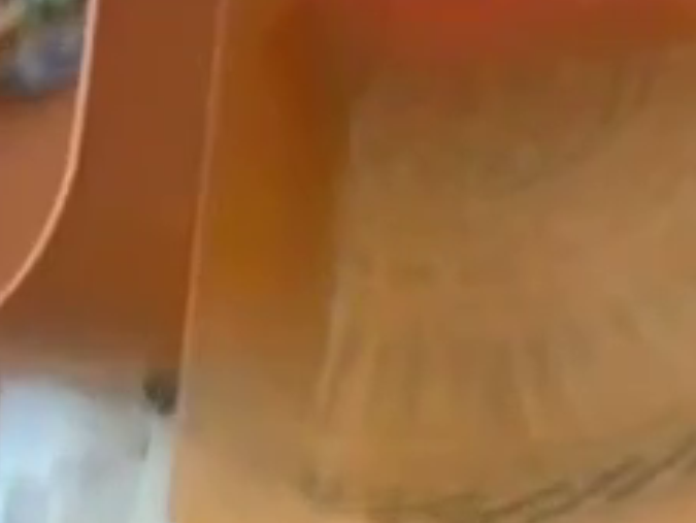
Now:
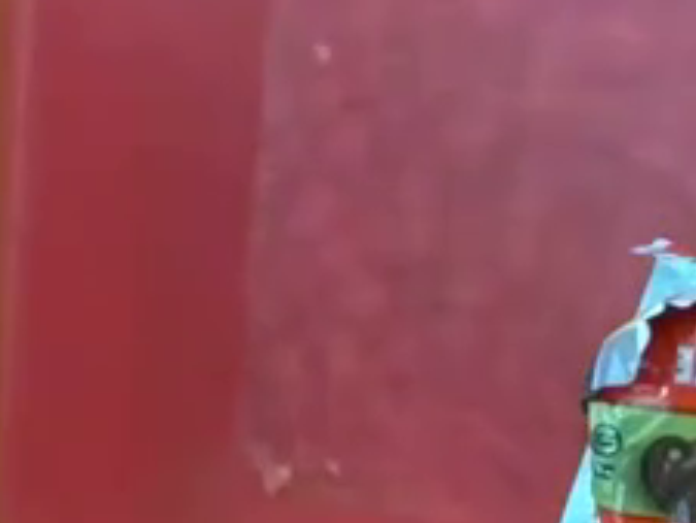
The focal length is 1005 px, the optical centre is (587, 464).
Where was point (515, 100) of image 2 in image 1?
out of view
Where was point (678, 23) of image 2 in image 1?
out of view
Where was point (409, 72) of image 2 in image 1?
out of view
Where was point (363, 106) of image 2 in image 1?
out of view
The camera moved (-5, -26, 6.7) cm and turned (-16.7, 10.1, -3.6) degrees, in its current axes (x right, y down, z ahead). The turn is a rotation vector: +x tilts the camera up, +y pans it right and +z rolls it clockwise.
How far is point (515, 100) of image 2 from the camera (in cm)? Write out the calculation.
In image 1: out of view, so can't triangulate
Depth ≈ 20.1 cm
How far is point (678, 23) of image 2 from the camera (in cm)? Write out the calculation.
In image 1: out of view, so can't triangulate
Depth ≈ 19.5 cm
